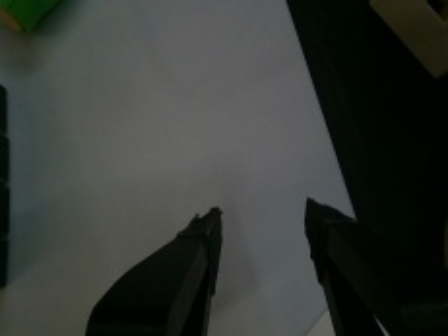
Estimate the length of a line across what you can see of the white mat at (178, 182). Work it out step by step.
Actual size ~ 21.0 cm
Endpoints: (10, 182), (344, 182)
Apparent size = 344 - 10 = 334 px
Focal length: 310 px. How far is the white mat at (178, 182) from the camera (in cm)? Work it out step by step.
Depth = focal length * actual size / apparent size = 310 * 21.0 / 334 = 19.5 cm
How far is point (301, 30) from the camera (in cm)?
22.8
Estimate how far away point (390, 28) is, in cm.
24.3
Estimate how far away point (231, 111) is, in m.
0.208
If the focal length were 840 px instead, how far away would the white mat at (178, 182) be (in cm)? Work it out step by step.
Depth = focal length * actual size / apparent size = 840 * 21.0 / 334 = 52.8 cm
